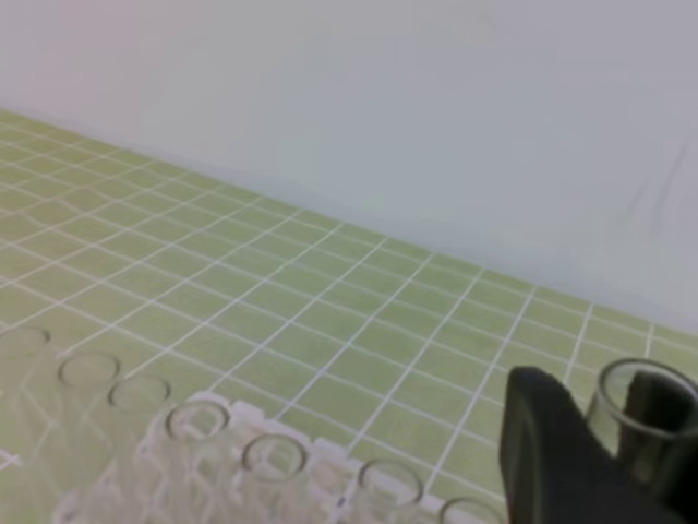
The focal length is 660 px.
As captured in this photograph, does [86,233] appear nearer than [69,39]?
Yes

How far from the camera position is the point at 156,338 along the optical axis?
1.438ft

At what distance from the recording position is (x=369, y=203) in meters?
0.633

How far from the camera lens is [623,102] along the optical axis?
497 millimetres

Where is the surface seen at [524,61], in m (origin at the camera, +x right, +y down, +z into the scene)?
(0.144, -0.169, 0.516)

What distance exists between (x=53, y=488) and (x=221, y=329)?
0.163 m

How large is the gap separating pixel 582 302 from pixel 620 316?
30 mm

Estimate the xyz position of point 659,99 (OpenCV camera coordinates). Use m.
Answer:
(0.234, -0.131, 0.486)

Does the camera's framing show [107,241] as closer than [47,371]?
No

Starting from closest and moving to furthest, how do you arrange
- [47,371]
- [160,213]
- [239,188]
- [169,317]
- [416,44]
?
[47,371]
[169,317]
[416,44]
[160,213]
[239,188]

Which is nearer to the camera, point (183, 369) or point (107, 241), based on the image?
point (183, 369)

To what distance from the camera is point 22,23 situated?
0.740m

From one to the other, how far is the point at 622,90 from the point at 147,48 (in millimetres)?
451

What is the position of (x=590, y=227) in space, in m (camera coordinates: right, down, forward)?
(0.208, -0.043, 0.548)

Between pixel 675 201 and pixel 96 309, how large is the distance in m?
0.434

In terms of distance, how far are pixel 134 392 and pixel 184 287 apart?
0.128 m

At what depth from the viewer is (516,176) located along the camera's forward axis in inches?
21.97

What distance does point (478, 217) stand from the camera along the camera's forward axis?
589 millimetres

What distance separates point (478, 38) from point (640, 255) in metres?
0.217

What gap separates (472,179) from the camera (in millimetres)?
577

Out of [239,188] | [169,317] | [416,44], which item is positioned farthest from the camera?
[239,188]

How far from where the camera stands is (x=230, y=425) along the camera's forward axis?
1.215 ft

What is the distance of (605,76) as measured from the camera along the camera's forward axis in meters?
0.495
